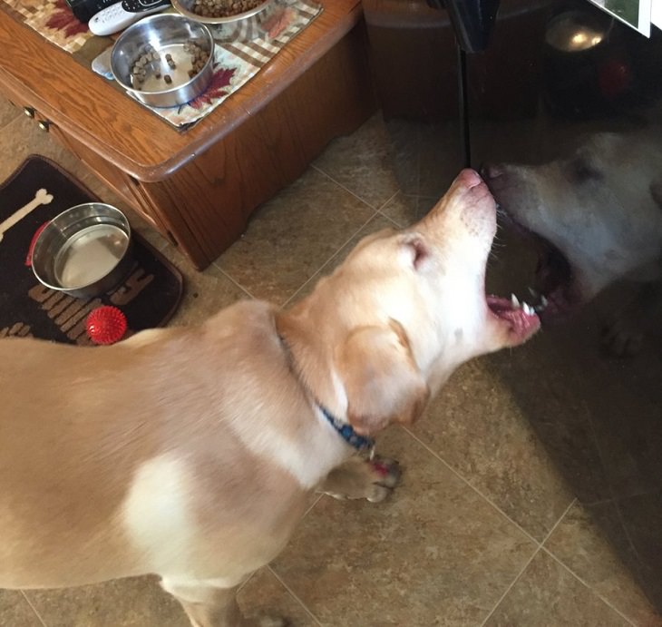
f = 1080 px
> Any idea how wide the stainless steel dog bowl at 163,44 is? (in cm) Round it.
16
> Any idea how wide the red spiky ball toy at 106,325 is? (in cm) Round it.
7
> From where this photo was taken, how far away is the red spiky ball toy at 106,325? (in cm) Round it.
179
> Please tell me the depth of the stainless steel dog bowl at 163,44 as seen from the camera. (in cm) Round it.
175
